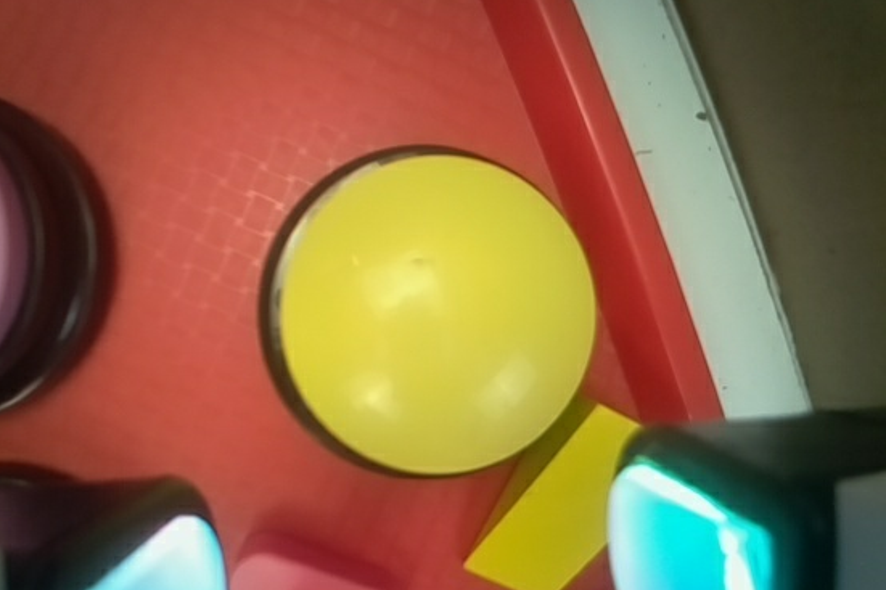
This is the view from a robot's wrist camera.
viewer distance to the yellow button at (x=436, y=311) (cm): 11
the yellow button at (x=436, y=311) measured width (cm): 7
